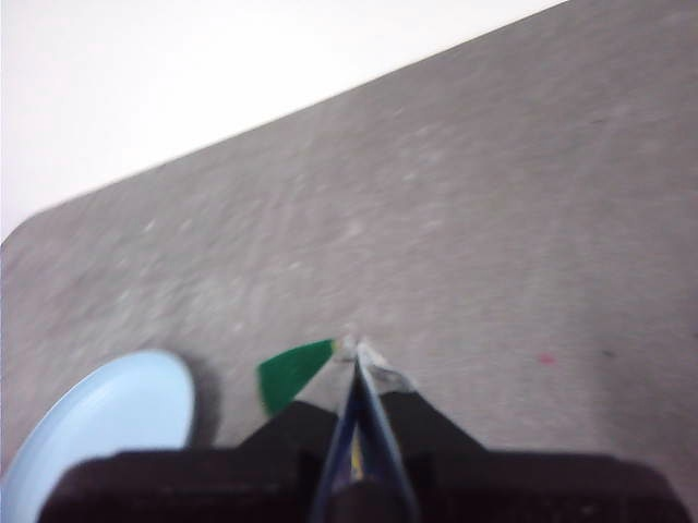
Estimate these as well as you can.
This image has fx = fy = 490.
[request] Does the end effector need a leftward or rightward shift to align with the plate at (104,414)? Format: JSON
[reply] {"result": "left"}
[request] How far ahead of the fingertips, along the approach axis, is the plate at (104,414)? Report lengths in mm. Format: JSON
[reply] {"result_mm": 273}
